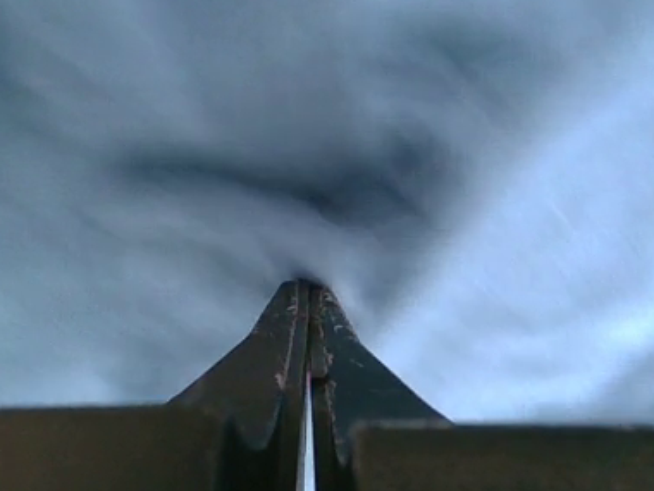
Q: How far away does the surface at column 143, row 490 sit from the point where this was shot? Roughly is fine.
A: ~0.03 m
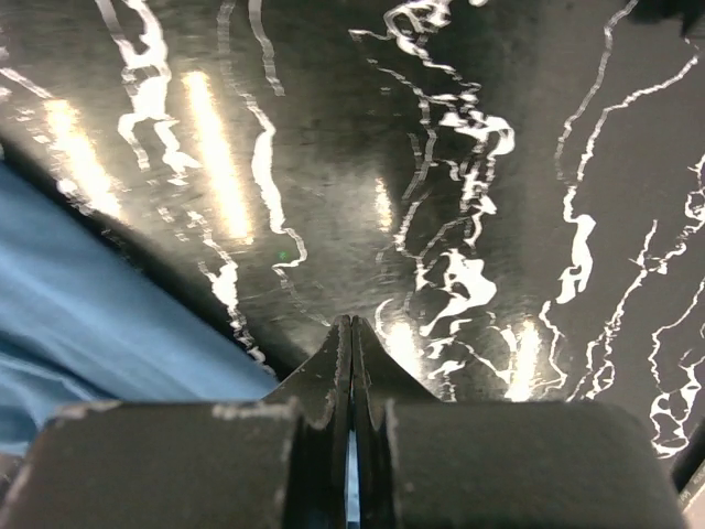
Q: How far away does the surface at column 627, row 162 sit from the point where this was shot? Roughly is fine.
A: ~0.18 m
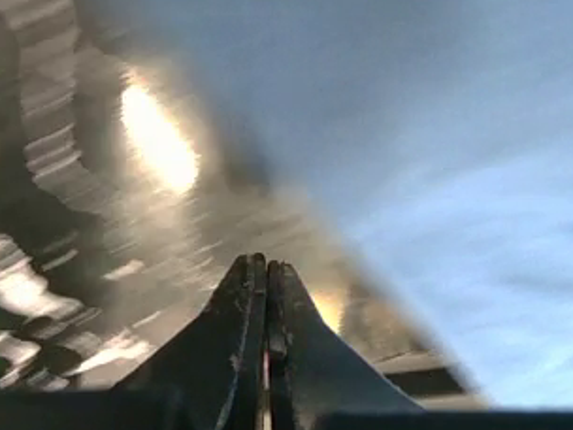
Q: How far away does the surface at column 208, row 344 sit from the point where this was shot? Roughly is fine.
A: ~0.10 m
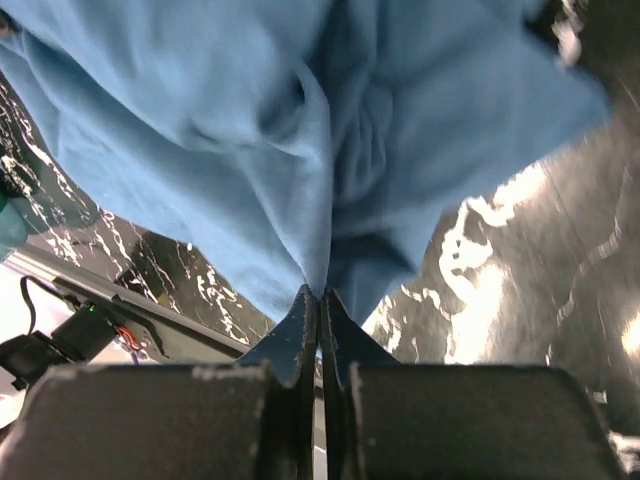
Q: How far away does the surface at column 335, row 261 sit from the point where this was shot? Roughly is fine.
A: ~0.19 m
